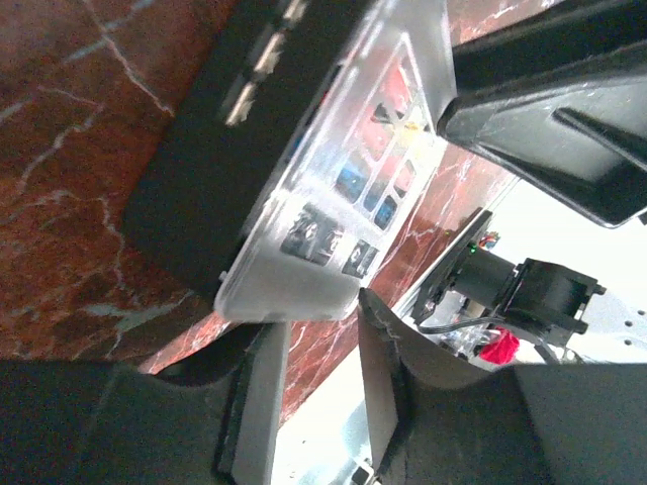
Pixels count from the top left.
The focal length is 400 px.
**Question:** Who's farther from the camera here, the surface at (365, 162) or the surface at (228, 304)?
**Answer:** the surface at (365, 162)

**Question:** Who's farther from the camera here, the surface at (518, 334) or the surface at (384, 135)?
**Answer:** the surface at (518, 334)

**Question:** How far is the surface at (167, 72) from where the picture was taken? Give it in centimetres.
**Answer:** 8.4 cm

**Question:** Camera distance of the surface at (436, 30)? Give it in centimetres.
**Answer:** 9.7 cm

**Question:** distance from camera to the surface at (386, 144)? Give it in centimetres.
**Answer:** 10.4 cm

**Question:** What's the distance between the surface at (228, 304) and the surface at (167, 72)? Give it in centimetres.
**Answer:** 5.1 cm

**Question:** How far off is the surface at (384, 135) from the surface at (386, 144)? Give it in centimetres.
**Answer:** 0.4 cm

